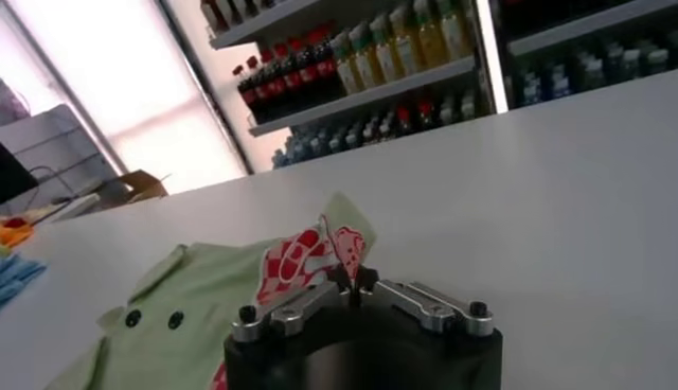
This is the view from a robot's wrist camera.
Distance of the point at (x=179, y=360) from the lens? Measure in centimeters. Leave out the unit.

26.7

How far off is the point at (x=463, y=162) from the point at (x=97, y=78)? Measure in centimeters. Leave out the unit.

286.1

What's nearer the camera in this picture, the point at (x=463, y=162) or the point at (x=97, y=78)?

point at (x=463, y=162)

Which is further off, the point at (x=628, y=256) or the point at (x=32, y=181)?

point at (x=32, y=181)

